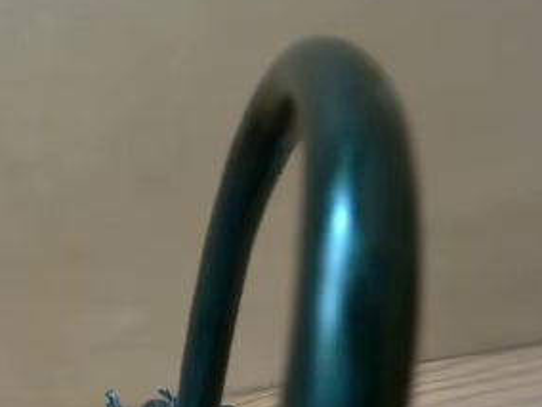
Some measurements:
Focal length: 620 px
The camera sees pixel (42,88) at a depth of 36.3cm.
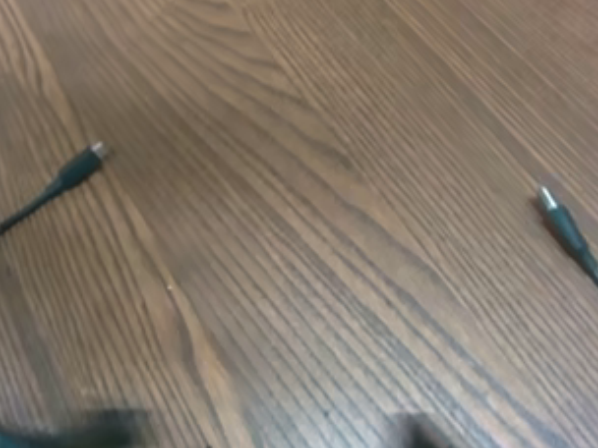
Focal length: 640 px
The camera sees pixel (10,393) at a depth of 30.6cm.
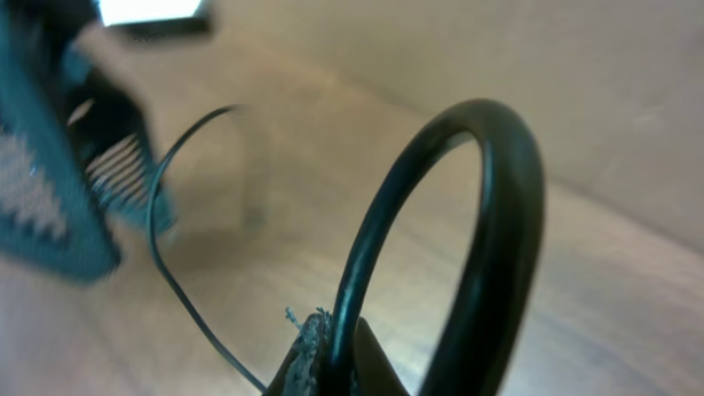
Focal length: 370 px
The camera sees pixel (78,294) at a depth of 38.3cm.
